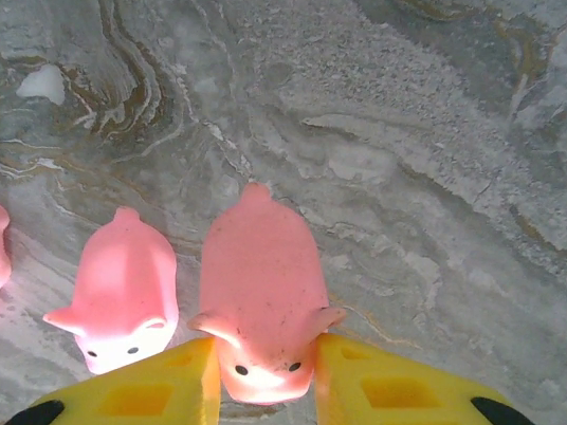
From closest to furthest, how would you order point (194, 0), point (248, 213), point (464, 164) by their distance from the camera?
point (248, 213) < point (464, 164) < point (194, 0)

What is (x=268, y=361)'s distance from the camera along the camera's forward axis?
0.267ft

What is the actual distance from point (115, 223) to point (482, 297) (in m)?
0.121

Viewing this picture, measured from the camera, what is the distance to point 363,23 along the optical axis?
174mm

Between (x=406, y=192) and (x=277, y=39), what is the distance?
8.3 centimetres

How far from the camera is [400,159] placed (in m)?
0.155

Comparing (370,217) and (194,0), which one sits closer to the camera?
(370,217)

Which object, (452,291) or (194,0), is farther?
(194,0)

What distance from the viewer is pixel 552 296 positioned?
0.461 ft

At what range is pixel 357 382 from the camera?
71mm

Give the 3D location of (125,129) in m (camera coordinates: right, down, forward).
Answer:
(-0.062, -0.033, 0.159)

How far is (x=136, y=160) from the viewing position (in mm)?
155

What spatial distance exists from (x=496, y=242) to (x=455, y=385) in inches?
3.57

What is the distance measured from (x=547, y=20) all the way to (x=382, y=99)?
8.0 cm

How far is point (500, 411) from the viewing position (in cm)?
6.2

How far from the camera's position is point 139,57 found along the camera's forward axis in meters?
0.169

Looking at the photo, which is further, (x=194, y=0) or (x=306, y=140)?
(x=194, y=0)

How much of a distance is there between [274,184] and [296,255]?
0.199 ft

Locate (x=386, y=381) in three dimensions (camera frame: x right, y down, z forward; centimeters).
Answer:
(1.8, 2.9, 7.3)

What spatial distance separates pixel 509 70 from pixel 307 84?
0.081 m

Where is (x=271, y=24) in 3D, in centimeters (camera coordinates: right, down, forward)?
(-0.5, -8.0, 17.4)

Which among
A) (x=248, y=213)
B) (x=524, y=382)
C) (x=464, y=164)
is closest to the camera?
(x=248, y=213)

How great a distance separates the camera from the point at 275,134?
158 mm
